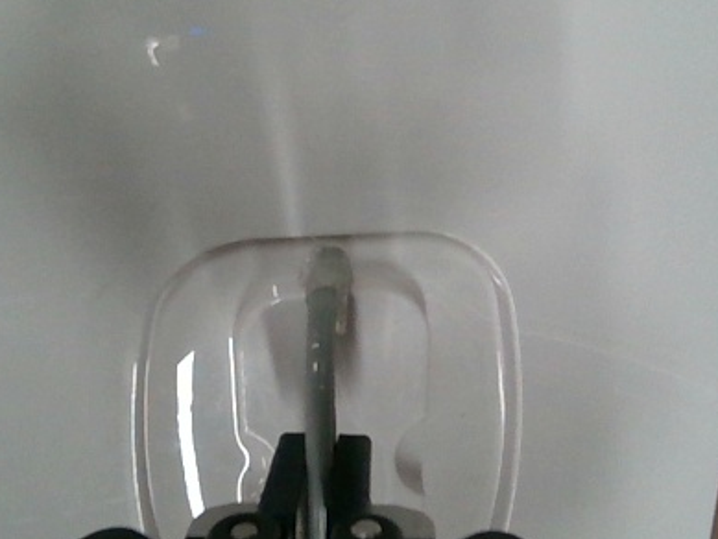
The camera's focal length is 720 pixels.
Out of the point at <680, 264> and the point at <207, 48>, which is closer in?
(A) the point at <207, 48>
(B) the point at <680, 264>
(A)

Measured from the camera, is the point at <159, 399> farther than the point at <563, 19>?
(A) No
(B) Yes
(B)

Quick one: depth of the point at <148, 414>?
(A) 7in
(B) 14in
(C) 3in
(A)

